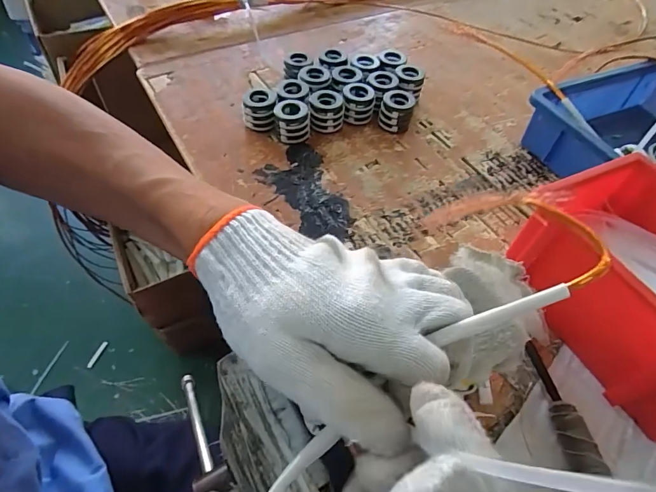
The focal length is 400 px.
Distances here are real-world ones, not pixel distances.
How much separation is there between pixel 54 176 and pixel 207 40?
1.934 feet

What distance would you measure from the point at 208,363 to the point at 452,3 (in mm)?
1138

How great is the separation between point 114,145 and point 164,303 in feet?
2.557

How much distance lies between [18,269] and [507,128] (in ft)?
4.924

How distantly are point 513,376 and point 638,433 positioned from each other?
0.113 metres

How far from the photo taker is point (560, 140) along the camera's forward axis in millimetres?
528

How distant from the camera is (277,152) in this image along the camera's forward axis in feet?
1.795

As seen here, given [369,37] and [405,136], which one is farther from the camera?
[369,37]

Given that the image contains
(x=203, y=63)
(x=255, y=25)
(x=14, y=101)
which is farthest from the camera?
(x=255, y=25)

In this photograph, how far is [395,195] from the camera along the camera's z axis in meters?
0.516

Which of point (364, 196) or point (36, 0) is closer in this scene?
point (364, 196)

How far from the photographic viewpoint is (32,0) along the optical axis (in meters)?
1.344

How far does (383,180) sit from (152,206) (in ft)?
1.183

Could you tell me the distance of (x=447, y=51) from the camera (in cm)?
77.3

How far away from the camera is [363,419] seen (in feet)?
0.575

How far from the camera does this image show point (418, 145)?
1.925 ft

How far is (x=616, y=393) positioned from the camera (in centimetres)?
35.8

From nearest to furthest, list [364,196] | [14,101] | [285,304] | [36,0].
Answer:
[285,304], [14,101], [364,196], [36,0]

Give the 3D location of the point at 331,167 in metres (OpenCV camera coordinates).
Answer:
(0.005, -0.107, 0.537)

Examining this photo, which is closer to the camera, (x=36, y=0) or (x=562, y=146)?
(x=562, y=146)

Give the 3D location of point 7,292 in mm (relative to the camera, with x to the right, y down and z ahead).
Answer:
(-1025, 147, 1264)

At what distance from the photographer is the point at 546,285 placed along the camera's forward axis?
1.279 feet

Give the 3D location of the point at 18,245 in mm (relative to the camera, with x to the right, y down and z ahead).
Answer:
(-1059, -3, 1354)
